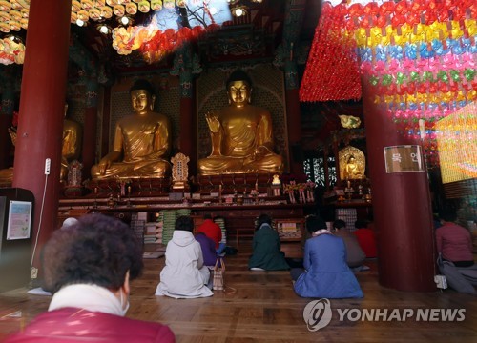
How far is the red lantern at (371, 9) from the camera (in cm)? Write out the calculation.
Edges: (363, 8), (378, 8)
True size: about 17.7 cm
Size in the image = 378 - 363 = 15 px
Focal length: about 320 px
Distance = focal length * true size / size in the image = 320 * 17.7 / 15 = 377.6 cm
